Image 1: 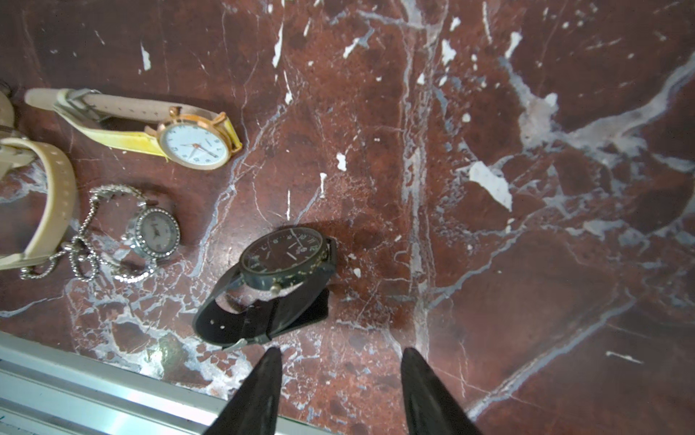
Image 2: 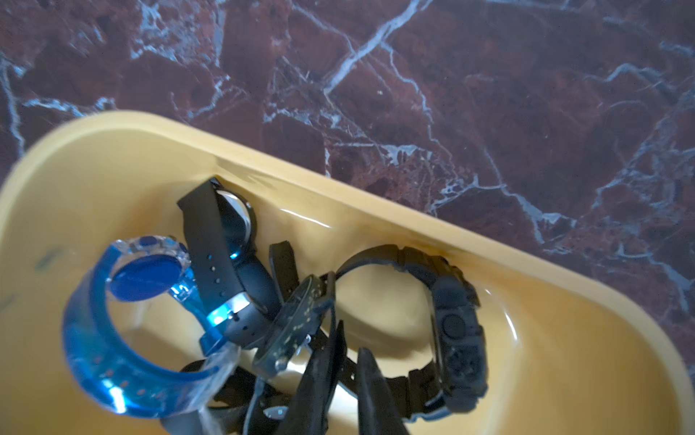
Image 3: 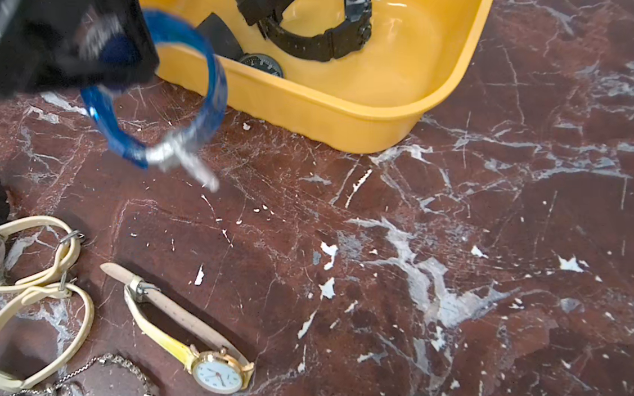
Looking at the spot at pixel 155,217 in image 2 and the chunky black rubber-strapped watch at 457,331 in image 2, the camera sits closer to the chunky black rubber-strapped watch at 457,331 in image 2.
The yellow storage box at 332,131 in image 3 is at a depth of 260 mm.
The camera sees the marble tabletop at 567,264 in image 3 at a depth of 276 mm.
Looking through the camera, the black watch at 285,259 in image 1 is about 109 mm away.
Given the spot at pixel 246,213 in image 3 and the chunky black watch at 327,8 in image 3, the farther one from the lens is the chunky black watch at 327,8 in image 3.
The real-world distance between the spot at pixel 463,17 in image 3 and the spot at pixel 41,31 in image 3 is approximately 265 mm.
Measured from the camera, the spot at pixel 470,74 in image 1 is 115 mm away.
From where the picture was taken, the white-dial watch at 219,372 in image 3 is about 211 mm away.
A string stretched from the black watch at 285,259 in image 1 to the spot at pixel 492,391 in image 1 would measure 131 mm.
